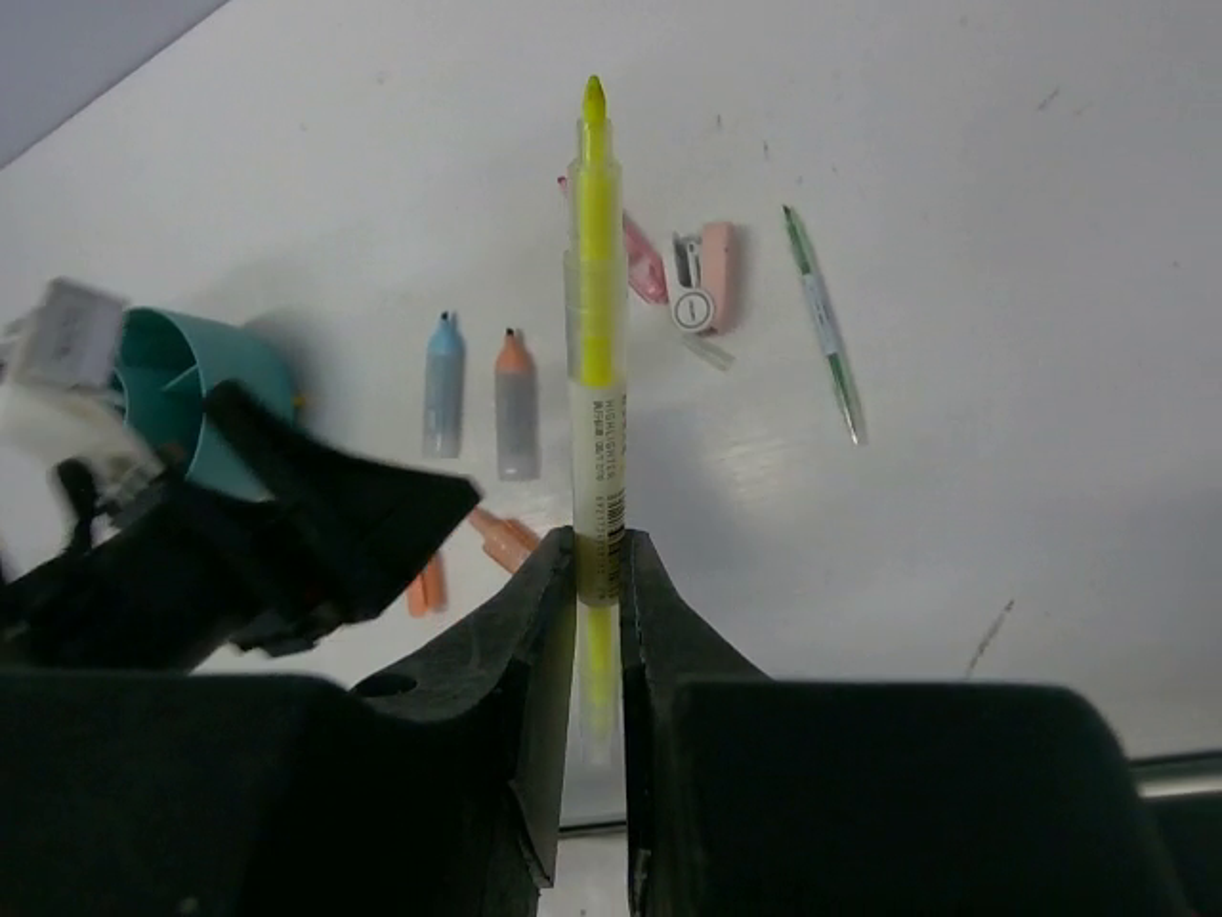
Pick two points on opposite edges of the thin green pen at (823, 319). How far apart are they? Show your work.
Physical span ≈ 14.3 cm
Edges: (790, 207), (860, 443)
Apparent span = √((860 − 790)² + (443 − 207)²) = 246 px
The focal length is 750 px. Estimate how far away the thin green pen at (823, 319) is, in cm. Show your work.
Depth = focal length × physical span ÷ apparent span = 750 × 14.3 ÷ 246 = 43.6 cm
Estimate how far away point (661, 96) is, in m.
0.469
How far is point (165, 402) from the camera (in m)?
0.514
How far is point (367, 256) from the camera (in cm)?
56.2
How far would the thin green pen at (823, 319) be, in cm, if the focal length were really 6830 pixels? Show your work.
Depth = focal length × physical span ÷ apparent span = 6830 × 14.3 ÷ 246 = 397.0 cm
